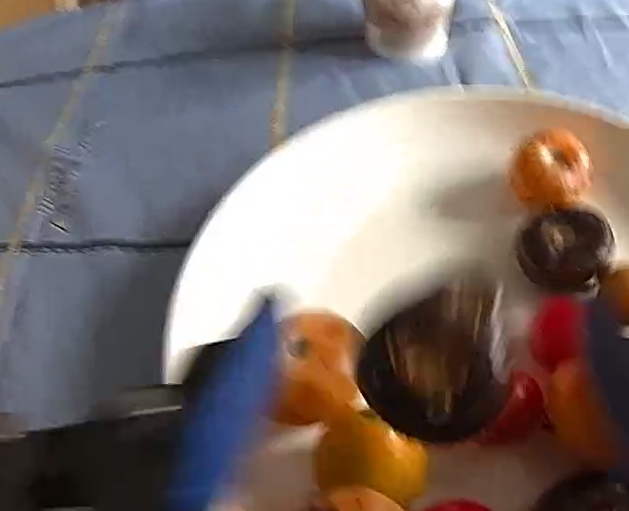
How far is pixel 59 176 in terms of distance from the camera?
31.6 centimetres

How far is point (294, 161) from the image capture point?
0.812ft

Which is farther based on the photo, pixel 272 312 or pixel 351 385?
pixel 351 385

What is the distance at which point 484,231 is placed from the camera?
0.814 ft

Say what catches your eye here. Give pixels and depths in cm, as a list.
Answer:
- white bowl (401, 196): 25.8 cm
- dark brown fruit (437, 373): 10.7 cm

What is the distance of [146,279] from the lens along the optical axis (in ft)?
0.868

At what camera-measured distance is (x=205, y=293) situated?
0.217m

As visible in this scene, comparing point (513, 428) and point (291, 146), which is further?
point (291, 146)

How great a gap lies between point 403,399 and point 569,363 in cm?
8.4

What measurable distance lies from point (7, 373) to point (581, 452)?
0.255 metres

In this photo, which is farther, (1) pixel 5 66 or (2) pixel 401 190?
(1) pixel 5 66

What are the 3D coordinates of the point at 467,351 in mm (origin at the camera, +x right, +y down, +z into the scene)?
(30, 20, 106)

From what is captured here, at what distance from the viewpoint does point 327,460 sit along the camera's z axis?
16.7 centimetres

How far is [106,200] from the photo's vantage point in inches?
11.78

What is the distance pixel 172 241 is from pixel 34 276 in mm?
85

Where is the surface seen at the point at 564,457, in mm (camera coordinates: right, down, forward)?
(89, 80, 181)

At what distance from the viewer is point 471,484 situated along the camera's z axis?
18.4cm

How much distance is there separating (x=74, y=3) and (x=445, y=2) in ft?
3.255
